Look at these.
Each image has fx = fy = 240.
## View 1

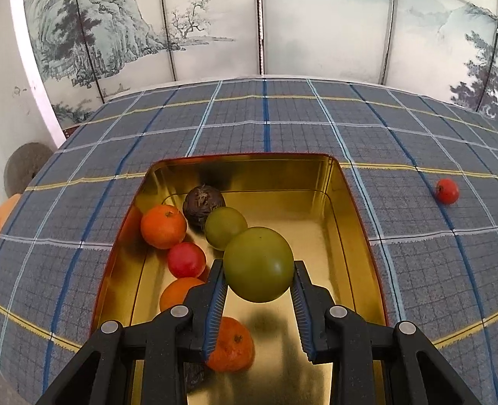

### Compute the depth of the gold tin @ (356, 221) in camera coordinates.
156 mm

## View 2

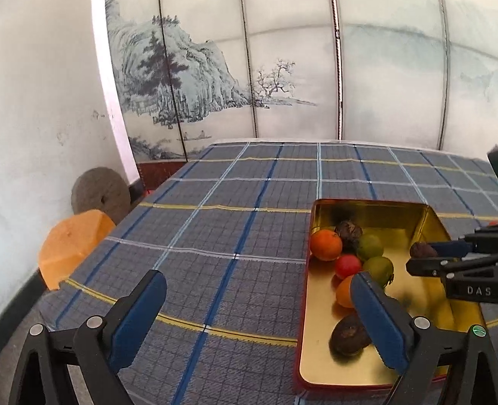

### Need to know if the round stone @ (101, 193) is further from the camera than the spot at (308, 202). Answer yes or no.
yes

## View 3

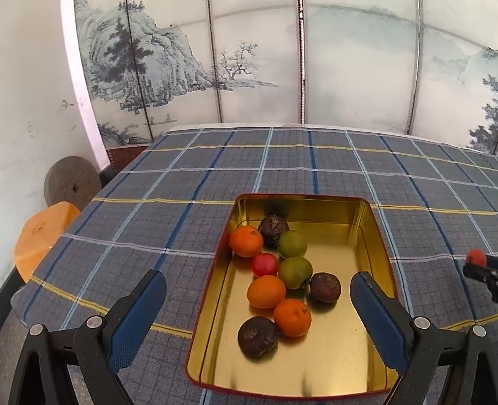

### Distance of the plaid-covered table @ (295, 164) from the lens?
460 mm

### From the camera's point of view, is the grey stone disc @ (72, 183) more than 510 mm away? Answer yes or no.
yes

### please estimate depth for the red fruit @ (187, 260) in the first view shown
164 mm

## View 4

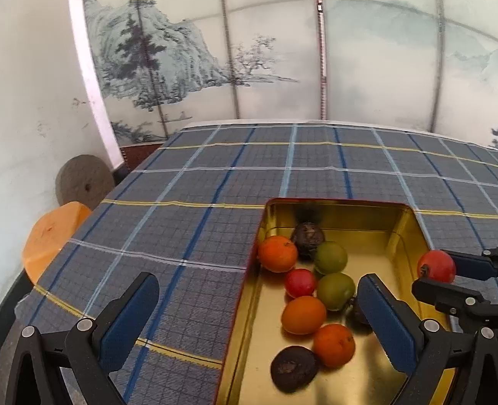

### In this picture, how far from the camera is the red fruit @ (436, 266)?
116 mm

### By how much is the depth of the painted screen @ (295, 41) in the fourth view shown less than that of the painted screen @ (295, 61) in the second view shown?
133 mm

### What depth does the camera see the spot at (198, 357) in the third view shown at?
168 mm

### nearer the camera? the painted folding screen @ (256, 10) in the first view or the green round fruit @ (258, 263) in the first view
the green round fruit

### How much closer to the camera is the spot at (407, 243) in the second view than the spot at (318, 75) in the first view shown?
522 mm

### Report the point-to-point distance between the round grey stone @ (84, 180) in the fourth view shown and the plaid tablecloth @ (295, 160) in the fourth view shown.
1440 mm

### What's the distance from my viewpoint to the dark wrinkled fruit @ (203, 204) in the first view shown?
203 mm

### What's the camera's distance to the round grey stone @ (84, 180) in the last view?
1269 mm

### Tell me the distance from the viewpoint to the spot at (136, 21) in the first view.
779 mm

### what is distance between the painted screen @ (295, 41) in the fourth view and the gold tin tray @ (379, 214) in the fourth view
836 mm

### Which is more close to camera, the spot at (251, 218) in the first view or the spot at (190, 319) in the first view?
the spot at (190, 319) in the first view

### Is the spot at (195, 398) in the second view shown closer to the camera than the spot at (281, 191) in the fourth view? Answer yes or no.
yes

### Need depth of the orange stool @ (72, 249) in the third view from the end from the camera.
590 mm

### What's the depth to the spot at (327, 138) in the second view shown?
994 mm

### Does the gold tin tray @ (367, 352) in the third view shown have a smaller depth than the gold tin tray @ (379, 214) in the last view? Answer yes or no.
yes

